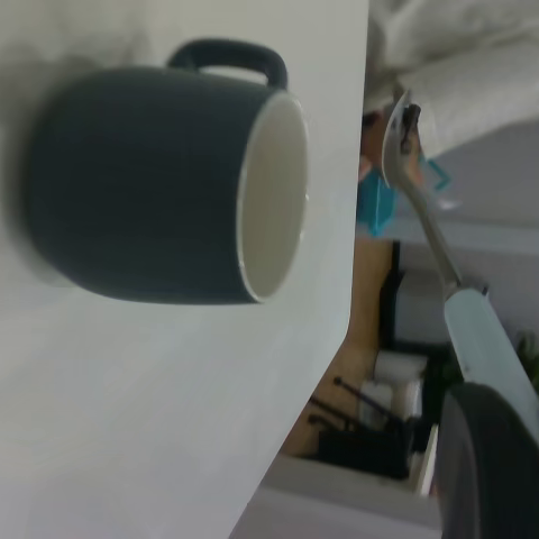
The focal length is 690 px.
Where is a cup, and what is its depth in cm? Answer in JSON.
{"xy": [157, 185], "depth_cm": 23.8}
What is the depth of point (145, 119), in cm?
24.4
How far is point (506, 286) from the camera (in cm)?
352.2
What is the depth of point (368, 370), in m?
4.869
